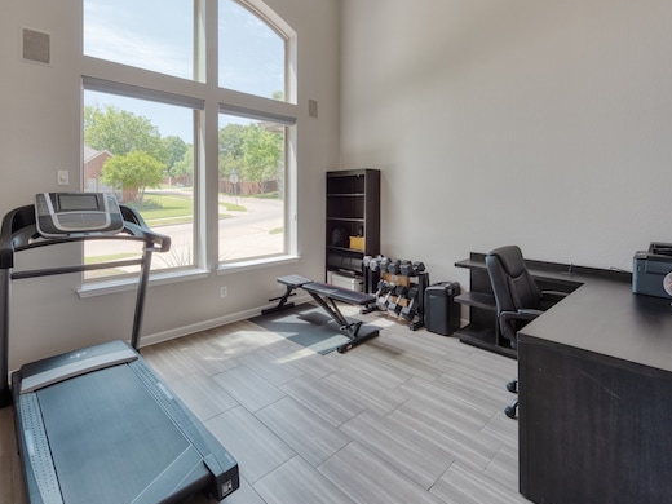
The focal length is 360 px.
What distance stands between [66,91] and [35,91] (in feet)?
0.70

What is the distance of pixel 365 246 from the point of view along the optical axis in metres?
4.79

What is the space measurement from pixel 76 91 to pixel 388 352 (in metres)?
3.54

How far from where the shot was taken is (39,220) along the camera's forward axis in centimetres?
213

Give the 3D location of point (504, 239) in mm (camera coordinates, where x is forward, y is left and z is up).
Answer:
(3823, -1714, 125)

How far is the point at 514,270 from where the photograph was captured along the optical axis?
2.60 meters

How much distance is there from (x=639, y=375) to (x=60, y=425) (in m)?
2.69

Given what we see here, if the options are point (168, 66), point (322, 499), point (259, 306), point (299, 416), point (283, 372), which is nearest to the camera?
point (322, 499)

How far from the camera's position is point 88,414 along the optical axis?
6.25 ft

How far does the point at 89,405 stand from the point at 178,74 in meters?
3.19

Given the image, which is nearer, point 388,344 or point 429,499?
point 429,499

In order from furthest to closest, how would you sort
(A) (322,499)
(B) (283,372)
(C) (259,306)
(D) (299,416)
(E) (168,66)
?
(C) (259,306) → (E) (168,66) → (B) (283,372) → (D) (299,416) → (A) (322,499)

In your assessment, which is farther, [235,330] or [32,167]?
[235,330]

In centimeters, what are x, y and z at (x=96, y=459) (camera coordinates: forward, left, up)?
(160, 113, -98)

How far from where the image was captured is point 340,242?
5.16 meters

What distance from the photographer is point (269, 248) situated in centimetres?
469

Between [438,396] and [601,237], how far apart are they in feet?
6.71

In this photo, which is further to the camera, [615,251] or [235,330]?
[235,330]

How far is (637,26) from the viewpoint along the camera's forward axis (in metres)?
3.04

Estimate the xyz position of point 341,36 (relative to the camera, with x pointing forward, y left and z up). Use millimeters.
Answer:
(5169, -63, 3102)

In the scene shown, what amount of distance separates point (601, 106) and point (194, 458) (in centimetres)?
398

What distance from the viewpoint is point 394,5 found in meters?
4.54

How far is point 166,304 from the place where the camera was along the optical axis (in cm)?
348
